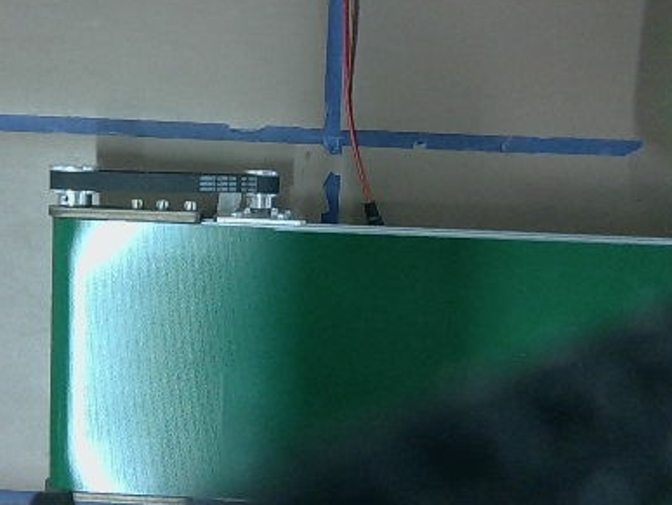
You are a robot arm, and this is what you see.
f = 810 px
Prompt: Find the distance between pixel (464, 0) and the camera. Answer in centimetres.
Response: approx. 48.1 cm

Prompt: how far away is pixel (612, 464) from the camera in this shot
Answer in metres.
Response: approx. 0.190 m

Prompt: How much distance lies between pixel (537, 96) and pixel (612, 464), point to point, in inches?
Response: approx. 13.4 in

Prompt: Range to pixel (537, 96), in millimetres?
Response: approx. 493 mm

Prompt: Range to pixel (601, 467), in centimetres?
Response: approx. 18.8 cm

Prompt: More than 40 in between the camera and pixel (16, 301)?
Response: nope

